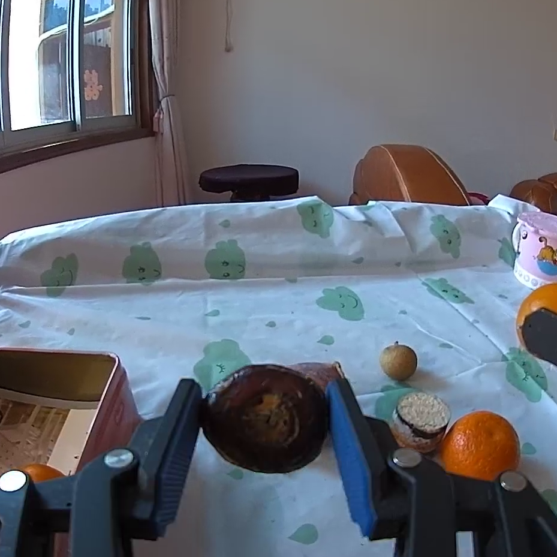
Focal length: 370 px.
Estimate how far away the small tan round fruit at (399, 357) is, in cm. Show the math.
True size ≈ 2.6 cm
Edges: (392, 379), (404, 344)
Apparent size = √((404 − 392)² + (379 − 344)²) = 37 px
Distance = focal length × true size ÷ apparent size = 370 × 2.6 ÷ 37 = 26.0 cm
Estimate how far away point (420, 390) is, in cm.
23.5
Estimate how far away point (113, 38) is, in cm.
168.8
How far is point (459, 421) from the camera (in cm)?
17.1
